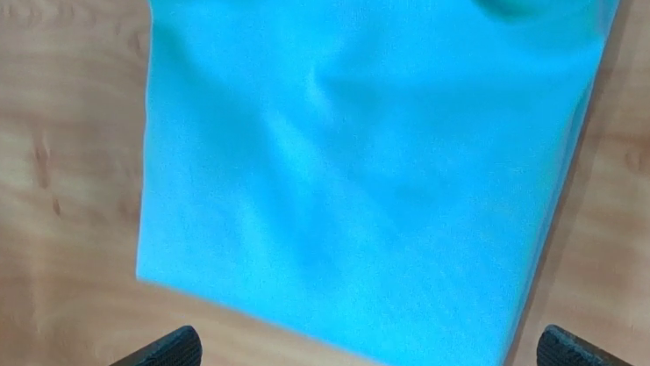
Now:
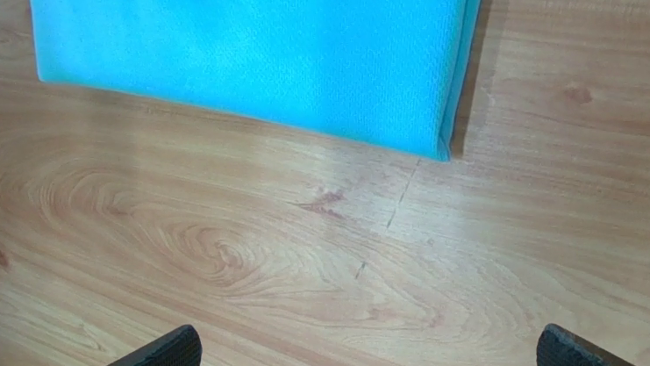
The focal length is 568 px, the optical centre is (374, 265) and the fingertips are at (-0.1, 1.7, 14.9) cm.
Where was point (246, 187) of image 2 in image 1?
out of view
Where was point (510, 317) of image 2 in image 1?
out of view
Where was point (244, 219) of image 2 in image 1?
out of view
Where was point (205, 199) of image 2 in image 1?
out of view
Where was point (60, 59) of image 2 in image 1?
[164, 272]
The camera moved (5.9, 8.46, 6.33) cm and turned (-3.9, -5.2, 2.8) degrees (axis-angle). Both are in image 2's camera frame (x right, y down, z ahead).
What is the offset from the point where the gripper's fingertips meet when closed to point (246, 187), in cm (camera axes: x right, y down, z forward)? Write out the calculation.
Same point in image 1: out of view, so can't triangulate
Estimated depth ≈ 26.6 cm
Right of the camera = (x - centre x) * depth / focal length = (246 - 374) * 26.6 / 568 = -6.0 cm
Down from the camera = (y - centre y) * depth / focal length = (187 - 265) * 26.6 / 568 = -3.7 cm
From the fingertips = (right, down, depth) - fingertips = (-6.0, -3.7, 26.6) - (-0.1, 1.7, 14.9) = (-5.9, -5.4, 11.7) cm
Between the fingers? no
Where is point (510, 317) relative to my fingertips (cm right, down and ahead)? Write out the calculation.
Same point in image 1: out of view, so can't triangulate
Estimated depth ≈ 22.2 cm
Right of the camera = (x - centre x) * depth / focal length = (510 - 374) * 22.2 / 568 = 5.3 cm
Down from the camera = (y - centre y) * depth / focal length = (317 - 265) * 22.2 / 568 = 2.0 cm
From the fingertips = (right, down, depth) - fingertips = (5.3, 2.0, 22.2) - (-0.1, 1.7, 14.9) = (5.4, 0.3, 7.3) cm
Between the fingers? no
